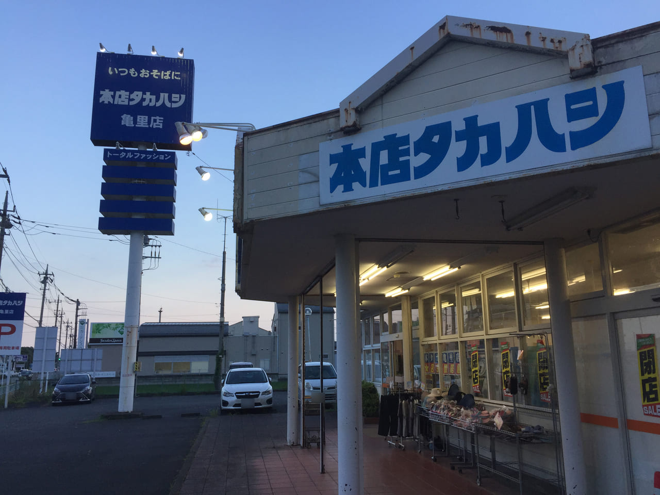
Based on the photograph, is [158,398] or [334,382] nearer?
[334,382]

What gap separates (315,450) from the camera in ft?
33.7

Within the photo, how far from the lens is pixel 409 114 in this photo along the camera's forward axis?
4.92 m

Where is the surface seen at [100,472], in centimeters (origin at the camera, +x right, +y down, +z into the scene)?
(-402, 394, 902)

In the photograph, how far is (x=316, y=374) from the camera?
19.6 m

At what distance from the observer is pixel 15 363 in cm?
5538

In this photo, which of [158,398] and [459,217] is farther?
[158,398]

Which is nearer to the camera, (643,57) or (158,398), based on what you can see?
(643,57)

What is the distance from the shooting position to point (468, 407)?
8.30 m

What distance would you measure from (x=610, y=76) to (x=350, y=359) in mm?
3815

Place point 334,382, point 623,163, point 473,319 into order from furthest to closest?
point 334,382 > point 473,319 > point 623,163

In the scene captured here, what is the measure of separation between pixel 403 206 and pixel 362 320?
12.6 m

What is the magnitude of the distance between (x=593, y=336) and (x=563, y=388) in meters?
0.76

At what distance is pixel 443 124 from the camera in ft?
15.4

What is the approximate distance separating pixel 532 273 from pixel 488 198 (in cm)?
352

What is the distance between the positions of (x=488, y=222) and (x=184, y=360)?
134ft

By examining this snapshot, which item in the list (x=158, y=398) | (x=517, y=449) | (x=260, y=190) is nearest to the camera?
(x=260, y=190)

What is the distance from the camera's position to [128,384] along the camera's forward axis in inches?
719

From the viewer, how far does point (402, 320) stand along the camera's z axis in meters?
12.7

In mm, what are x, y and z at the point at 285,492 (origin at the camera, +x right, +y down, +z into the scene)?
(-614, 3415, 7180)

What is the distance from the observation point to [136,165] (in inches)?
790

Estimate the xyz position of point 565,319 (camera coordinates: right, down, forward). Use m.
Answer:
(2.89, 0.88, 6.33)

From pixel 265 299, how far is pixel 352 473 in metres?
6.82
